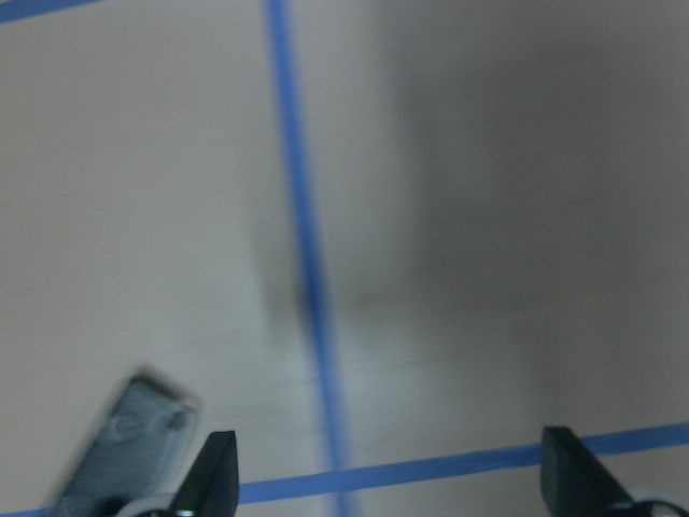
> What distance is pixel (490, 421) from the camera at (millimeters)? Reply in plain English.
The camera sees pixel (490, 421) at a depth of 226 millimeters.
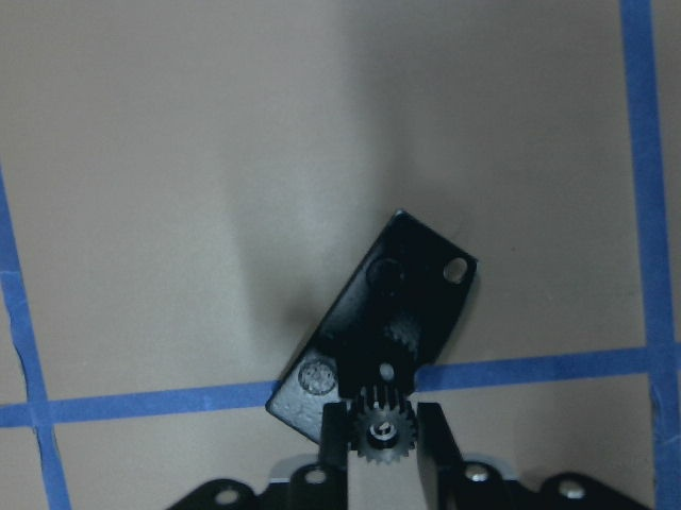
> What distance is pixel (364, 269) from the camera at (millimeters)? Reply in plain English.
The camera sees pixel (364, 269) at a depth of 172 millimeters.
